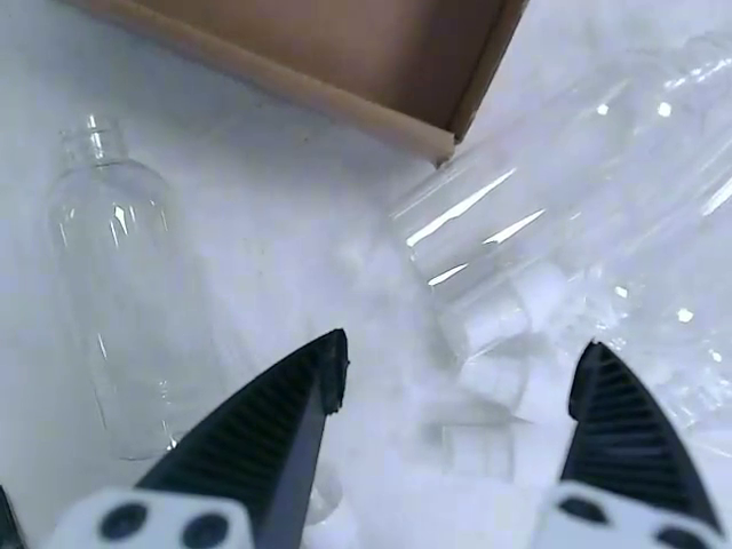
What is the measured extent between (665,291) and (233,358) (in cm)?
16.1

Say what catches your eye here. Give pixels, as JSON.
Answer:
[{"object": "uncapped clear bottle", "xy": [124, 287]}]

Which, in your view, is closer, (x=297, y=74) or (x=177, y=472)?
(x=177, y=472)

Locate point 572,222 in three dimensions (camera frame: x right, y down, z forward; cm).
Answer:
(6.9, -1.9, 18.3)

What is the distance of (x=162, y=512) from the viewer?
7.3 cm

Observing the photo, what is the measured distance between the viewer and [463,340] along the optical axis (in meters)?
0.187

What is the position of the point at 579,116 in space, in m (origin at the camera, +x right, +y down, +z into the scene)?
(0.070, -0.055, 0.179)

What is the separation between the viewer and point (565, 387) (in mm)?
189

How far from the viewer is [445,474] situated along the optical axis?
0.201 metres

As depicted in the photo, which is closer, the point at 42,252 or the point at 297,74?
the point at 297,74

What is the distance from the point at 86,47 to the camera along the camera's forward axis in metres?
0.184

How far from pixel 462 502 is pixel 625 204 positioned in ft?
0.419

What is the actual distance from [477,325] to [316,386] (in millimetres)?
82

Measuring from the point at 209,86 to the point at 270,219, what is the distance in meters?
0.051

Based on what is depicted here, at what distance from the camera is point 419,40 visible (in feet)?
0.576

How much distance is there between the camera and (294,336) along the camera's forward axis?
196mm

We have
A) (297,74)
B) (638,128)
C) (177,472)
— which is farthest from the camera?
(638,128)

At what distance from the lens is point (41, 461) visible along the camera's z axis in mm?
209
